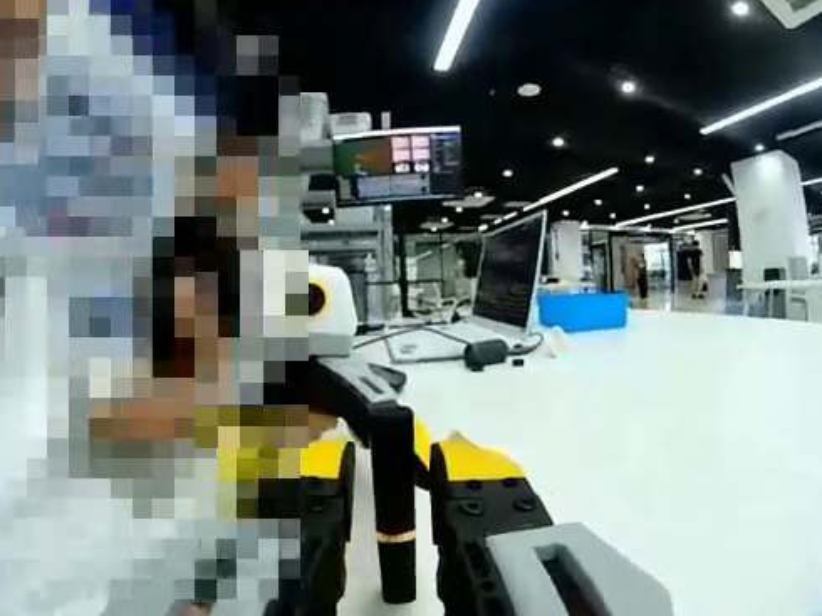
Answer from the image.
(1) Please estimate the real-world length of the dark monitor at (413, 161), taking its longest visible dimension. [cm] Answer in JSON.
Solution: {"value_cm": 58.7}
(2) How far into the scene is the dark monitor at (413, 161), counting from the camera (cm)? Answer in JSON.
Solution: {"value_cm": 157.2}
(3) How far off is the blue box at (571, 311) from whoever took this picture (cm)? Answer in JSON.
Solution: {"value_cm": 83.8}
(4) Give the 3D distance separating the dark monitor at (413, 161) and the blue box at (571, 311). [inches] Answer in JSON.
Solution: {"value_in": 40.5}
